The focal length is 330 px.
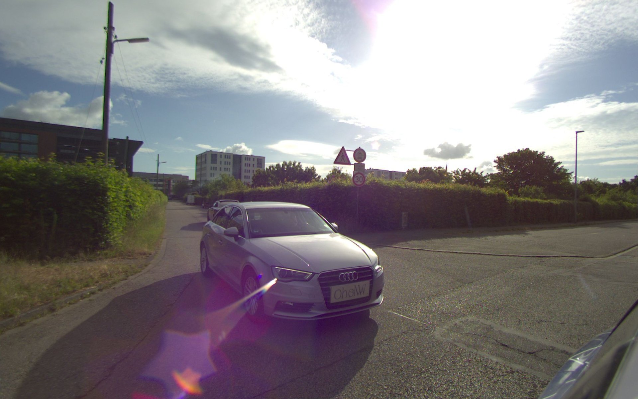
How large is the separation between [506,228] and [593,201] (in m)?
28.9

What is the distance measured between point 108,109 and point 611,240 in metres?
21.9

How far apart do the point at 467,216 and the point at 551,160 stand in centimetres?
3689

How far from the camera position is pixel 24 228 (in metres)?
6.98

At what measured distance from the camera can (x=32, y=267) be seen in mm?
6035

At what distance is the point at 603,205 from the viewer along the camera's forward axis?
38723mm

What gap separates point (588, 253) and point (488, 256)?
3984mm

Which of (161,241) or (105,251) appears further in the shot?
(161,241)

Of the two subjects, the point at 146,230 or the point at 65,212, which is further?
the point at 146,230

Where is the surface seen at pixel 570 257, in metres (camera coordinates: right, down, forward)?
(7.04, 1.65, 9.08)

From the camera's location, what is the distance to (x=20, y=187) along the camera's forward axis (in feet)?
23.1

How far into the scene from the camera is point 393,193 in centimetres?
1484

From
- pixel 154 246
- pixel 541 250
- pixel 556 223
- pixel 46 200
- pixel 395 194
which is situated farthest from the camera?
pixel 556 223

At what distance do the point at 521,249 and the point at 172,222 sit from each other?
18350 millimetres

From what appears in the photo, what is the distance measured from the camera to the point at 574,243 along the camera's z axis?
1324cm

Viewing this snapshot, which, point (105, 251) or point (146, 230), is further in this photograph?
point (146, 230)

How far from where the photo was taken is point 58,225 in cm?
740

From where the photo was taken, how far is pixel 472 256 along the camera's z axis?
896 cm

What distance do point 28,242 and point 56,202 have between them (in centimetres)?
93

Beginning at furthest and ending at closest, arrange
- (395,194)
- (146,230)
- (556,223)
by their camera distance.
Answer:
(556,223) > (395,194) > (146,230)

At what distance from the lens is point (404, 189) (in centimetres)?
1552

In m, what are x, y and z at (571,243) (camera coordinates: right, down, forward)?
(10.34, 1.84, 13.27)

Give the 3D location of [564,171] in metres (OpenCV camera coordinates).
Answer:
(34.51, -3.25, 45.66)
